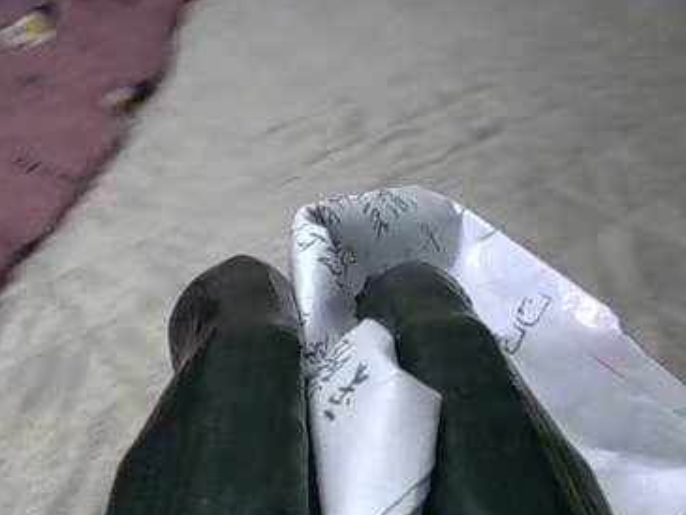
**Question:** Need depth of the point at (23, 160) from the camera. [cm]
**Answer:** 89.3 cm

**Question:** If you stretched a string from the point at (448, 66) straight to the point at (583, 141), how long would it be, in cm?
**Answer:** 25.9 cm

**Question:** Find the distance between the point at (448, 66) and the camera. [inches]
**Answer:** 42.7 in

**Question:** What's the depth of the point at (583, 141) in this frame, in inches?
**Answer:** 35.6 in

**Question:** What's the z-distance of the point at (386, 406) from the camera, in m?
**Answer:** 0.065 m

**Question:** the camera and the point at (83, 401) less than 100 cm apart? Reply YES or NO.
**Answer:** YES

